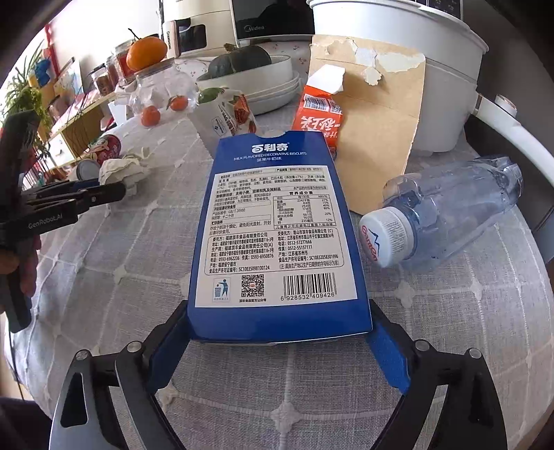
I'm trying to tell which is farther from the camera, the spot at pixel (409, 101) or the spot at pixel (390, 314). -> My answer is the spot at pixel (409, 101).
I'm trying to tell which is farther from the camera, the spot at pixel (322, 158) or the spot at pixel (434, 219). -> My answer is the spot at pixel (322, 158).
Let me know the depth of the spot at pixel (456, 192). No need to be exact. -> I'd estimate 97 millimetres.
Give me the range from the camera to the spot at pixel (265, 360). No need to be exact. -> I'd estimate 103 millimetres.
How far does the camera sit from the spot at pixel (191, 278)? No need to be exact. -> It's 103 millimetres away.
